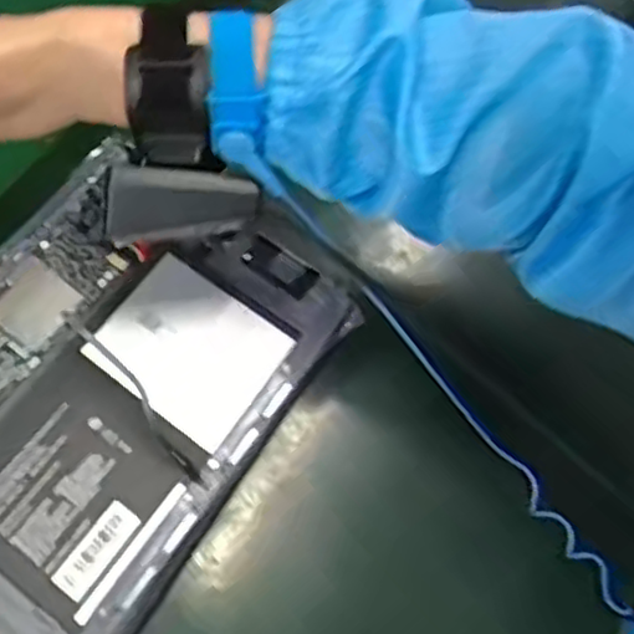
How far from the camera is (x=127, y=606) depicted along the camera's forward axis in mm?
357

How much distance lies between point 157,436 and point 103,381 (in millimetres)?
40

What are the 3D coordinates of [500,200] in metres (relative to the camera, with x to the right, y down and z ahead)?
(0.078, -0.051, 0.357)

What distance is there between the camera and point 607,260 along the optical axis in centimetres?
33.2

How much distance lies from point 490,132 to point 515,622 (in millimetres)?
331

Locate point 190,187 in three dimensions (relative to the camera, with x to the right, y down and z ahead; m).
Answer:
(-0.055, -0.056, 0.342)

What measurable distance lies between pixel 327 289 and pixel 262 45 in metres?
0.150

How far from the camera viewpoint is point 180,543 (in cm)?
37.1

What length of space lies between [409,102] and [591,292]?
11.1cm

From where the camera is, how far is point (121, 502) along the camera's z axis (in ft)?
1.222

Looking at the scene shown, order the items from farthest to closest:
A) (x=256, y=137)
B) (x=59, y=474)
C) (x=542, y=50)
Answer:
1. (x=59, y=474)
2. (x=256, y=137)
3. (x=542, y=50)

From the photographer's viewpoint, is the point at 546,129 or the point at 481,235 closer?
the point at 546,129

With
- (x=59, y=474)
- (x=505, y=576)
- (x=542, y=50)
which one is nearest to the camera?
(x=542, y=50)

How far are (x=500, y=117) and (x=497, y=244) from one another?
0.070m

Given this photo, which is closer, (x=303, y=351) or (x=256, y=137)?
(x=256, y=137)

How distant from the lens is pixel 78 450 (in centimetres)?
37.9

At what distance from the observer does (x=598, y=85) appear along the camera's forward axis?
0.303 metres

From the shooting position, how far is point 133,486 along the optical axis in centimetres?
37.6

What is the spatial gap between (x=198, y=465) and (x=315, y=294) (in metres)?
0.110

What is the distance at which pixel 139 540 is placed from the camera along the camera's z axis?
37.0 centimetres

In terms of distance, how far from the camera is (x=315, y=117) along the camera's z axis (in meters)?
0.321

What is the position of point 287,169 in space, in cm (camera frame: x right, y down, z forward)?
(-1.3, -6.4, 34.8)

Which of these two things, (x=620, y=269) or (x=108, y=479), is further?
(x=108, y=479)
